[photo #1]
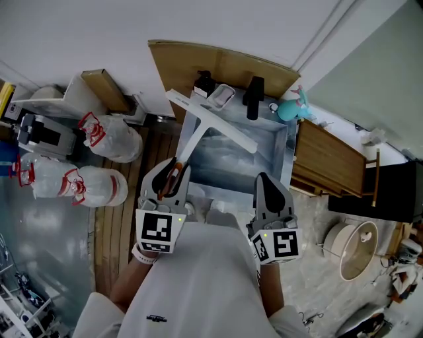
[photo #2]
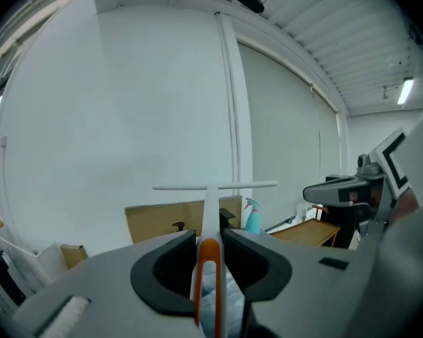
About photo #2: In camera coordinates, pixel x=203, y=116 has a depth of 56.1 cm.
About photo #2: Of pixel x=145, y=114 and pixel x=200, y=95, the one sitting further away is pixel x=200, y=95.
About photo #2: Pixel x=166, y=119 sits 49.7 cm from the camera.
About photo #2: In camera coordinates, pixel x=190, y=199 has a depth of 53.6 cm.
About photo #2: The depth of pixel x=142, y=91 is 44.8 cm.
